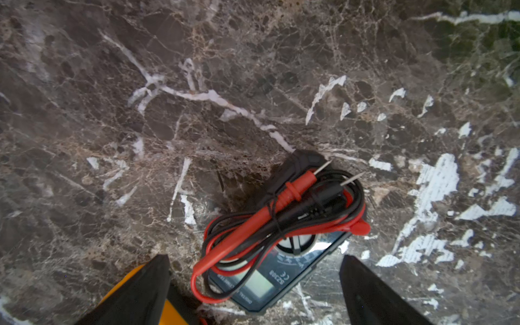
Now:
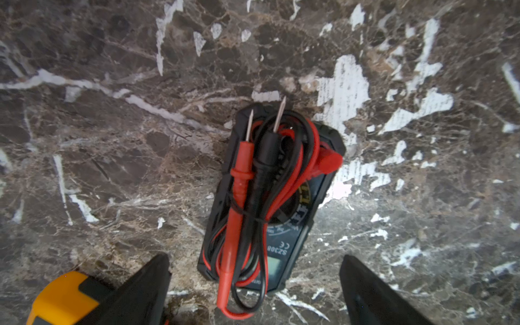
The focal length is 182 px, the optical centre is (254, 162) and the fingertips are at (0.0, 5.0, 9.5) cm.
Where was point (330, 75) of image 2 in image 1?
[433, 164]
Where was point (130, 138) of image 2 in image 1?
[258, 163]
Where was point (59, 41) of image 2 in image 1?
[238, 75]
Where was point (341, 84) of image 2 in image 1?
[438, 173]
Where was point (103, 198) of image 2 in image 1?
[210, 206]
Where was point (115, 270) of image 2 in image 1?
[187, 274]
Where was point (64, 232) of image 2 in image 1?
[158, 226]
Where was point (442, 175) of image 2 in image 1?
[493, 266]
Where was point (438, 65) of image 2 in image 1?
[511, 181]
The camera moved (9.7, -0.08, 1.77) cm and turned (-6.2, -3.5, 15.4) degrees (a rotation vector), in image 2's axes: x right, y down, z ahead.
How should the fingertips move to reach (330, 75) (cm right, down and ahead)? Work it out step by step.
In image 1: (433, 164)
Lens distortion: small
With the camera's turn undone = (433, 164) rotated by (6.2, 3.5, -15.4) degrees = (451, 90)
Disparity in x = 451 - 330 = 121 px
Pixels from centre = 451 - 254 = 197 px
Depth = (focal length * move right - pixels from centre * move ahead) / disparity = (182 * 9.7 - 197 * 1.77) / 121 = (1765.4 - 348.69) / 121 = 1416.71 / 121 = 11.7 cm
Right of the camera ≈ 4.9 cm
Down from the camera ≈ -5.2 cm
From the fingertips = (right, down, depth) - fingertips = (4.9, -5.2, 11.7) - (0.0, 5.0, 9.5) = (4.9, -10.2, 2.2) cm
Would the fingertips close on that exact spot? no
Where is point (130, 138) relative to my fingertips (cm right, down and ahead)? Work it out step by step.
In image 1: (258, 163)
Lens distortion: small
With the camera's turn undone = (258, 163) rotated by (6.2, 3.5, -15.4) degrees = (267, 141)
Disparity in x = 267 - 130 = 137 px
Pixels from centre = 267 - 254 = 13 px
Depth = (focal length * move right - pixels from centre * move ahead) / disparity = (182 * 9.7 - 13 * 1.77) / 137 = (1765.4 - 23.01) / 137 = 1742.39 / 137 = 12.7 cm
Right of the camera = (x - centre x) * depth / focal length = (130 - 254) * 12.7 / 182 = -8.7 cm
Down from the camera = (y - centre y) * depth / focal length = (138 - 162) * 12.7 / 182 = -1.7 cm
From the fingertips = (right, down, depth) - fingertips = (-8.7, -1.7, 12.7) - (0.0, 5.0, 9.5) = (-8.7, -6.7, 3.2) cm
Would the fingertips close on that exact spot? no
